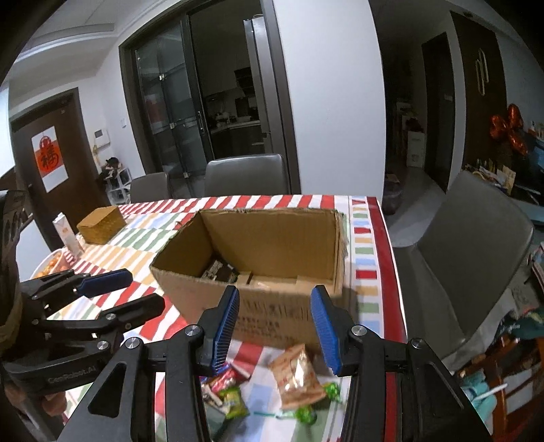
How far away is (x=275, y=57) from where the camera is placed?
95.8 centimetres

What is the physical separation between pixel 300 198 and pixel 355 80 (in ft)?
3.05

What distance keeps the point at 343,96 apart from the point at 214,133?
2.62m

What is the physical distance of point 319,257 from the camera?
1.091ft

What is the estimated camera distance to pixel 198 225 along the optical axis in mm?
338

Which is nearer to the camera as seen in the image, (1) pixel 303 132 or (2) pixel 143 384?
(2) pixel 143 384

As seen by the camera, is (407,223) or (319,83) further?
(407,223)

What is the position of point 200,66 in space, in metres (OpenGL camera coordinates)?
(-1.369, 3.093, -2.750)

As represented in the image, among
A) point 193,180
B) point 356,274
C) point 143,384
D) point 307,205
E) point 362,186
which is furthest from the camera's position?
point 193,180

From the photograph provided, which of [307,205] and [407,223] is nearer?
[307,205]

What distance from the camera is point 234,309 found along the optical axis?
106 mm

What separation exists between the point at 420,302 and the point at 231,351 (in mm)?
591

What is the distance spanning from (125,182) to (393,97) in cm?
428.3

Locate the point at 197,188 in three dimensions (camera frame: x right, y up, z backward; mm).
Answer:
(-755, 446, -1917)

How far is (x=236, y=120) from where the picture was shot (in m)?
3.50

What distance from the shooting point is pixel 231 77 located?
2832 millimetres

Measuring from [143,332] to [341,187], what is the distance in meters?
1.39

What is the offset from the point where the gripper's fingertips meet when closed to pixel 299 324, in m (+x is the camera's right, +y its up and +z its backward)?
(0.024, -0.058, -0.077)

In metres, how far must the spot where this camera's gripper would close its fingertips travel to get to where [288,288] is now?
0.24

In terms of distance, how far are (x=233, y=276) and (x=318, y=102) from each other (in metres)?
1.18

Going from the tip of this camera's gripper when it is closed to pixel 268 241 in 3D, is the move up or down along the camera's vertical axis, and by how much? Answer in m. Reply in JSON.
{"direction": "up", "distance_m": 0.024}

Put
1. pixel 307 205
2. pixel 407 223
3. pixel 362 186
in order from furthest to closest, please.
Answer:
pixel 407 223 → pixel 362 186 → pixel 307 205

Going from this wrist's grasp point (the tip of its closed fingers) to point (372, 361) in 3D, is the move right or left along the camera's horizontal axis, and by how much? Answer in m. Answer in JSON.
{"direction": "right", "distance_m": 0.033}

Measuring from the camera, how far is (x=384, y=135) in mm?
1083

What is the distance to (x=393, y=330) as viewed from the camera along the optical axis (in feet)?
0.85

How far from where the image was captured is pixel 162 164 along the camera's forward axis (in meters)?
1.85

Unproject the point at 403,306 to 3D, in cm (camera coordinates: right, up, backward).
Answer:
(21.4, -12.1, -29.0)
